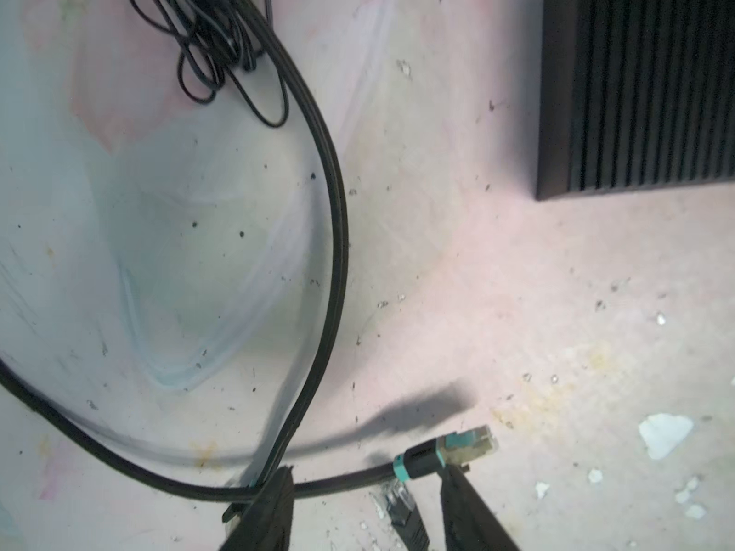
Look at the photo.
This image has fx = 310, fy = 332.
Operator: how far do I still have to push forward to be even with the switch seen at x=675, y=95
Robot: Approx. 3.9 cm
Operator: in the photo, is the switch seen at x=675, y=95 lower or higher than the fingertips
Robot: Higher
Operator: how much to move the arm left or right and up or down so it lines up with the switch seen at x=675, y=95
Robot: 8.8 cm right and 9.7 cm up
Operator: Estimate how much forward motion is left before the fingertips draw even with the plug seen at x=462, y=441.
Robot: Approx. 2.9 cm
